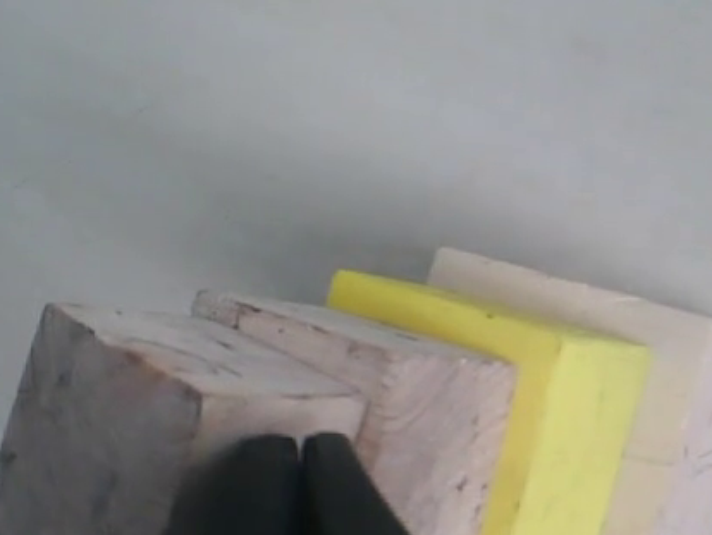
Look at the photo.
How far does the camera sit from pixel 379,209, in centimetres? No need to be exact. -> 37 centimetres.
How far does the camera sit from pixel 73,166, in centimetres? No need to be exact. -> 50 centimetres.
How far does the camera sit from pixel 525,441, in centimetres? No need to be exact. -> 18 centimetres.
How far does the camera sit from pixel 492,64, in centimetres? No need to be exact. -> 35 centimetres.
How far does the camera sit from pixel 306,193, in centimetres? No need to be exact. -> 40 centimetres.
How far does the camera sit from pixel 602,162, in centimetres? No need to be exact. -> 32 centimetres.
